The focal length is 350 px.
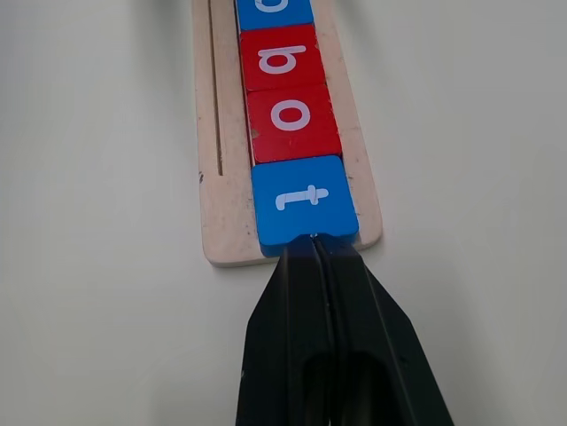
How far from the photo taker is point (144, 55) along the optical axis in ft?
0.477

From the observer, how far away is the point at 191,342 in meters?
0.106

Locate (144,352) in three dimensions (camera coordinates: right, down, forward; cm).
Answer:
(-4.1, 4.2, 10.5)

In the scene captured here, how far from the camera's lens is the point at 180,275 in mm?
113

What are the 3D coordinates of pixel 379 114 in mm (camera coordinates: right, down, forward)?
(39, -38, 135)

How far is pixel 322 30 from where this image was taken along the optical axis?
142 mm

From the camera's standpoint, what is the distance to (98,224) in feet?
0.392

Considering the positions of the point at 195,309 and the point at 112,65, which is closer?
the point at 195,309

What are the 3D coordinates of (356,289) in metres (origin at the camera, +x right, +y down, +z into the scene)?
(0.015, 0.015, 0.069)

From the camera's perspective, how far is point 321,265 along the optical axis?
0.246 feet

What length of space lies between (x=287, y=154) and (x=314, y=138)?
0.011 meters

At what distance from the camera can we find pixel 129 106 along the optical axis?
0.447ft

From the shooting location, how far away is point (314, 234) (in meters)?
0.106

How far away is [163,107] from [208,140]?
2.9cm

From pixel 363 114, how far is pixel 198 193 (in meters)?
0.069

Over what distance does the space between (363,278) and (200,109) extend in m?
0.088

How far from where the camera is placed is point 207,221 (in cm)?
11.2

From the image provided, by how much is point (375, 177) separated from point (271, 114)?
4.3 cm

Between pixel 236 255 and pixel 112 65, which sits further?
pixel 112 65

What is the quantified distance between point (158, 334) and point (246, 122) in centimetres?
7.7
